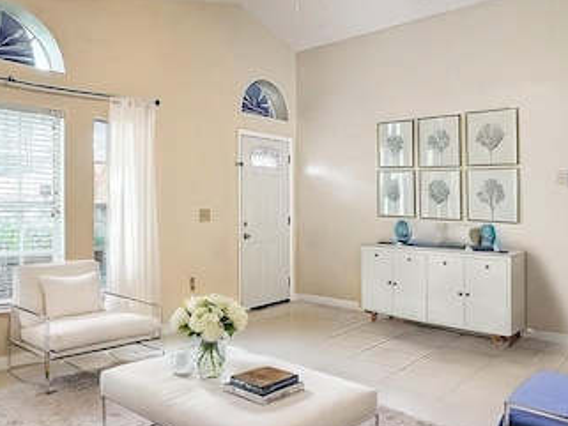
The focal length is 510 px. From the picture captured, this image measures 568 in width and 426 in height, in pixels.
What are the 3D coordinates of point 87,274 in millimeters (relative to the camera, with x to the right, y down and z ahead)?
(-1601, 500, 3994)

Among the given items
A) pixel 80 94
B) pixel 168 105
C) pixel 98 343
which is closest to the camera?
pixel 98 343

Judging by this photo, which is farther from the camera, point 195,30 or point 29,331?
point 195,30

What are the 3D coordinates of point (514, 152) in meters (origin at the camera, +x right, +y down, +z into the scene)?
(2.11, -0.57, 5.14)

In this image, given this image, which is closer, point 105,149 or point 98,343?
point 98,343

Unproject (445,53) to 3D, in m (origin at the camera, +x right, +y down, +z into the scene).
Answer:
(1.60, -1.63, 5.50)

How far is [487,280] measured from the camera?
4855mm

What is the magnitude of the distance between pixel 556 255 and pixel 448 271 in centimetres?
92

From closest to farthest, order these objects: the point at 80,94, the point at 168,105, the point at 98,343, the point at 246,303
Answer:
1. the point at 98,343
2. the point at 80,94
3. the point at 168,105
4. the point at 246,303

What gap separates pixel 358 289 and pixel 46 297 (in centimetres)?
363

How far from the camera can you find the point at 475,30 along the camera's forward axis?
5323 millimetres

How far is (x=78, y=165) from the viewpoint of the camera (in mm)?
4231

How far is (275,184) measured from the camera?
6412 mm

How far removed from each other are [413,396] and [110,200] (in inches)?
113

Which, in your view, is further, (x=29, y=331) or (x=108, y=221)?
(x=108, y=221)

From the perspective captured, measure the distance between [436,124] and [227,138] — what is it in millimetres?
2183

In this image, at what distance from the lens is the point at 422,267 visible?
524cm

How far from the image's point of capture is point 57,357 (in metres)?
3.31

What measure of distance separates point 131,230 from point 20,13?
2006 millimetres

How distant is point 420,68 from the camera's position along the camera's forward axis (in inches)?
223

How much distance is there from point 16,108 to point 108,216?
118 centimetres

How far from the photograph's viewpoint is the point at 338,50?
246 inches

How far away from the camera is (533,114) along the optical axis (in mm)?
5054
